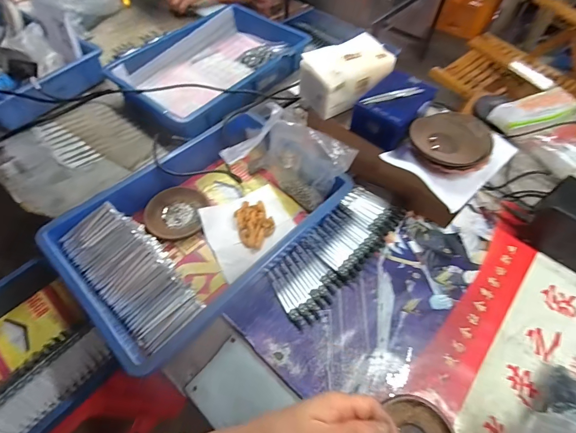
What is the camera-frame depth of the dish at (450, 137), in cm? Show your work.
Edges: (409, 140), (493, 141)
Physical size across the line of sight ≈ 14.4 cm
Apparent size = √((493 - 409)² + (141 - 140)²) = 84 px
Focal length ≈ 320 px
Distance from the camera = focal length · physical size / apparent size = 320 · 14.4 / 84 = 54.9 cm
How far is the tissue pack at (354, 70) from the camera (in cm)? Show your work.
Edges: (304, 104), (377, 39)
Physical size across the line of sight ≈ 18.4 cm
Apparent size = √((377 - 304)² + (104 - 39)²) = 98 px
Distance from the camera = focal length · physical size / apparent size = 320 · 18.4 / 98 = 60.1 cm
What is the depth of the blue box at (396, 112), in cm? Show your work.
Edges: (414, 77), (368, 140)
Physical size across the line of sight ≈ 14.3 cm
Apparent size = √((414 - 368)² + (140 - 77)²) = 78 px
Distance from the camera = focal length · physical size / apparent size = 320 · 14.3 / 78 = 58.7 cm
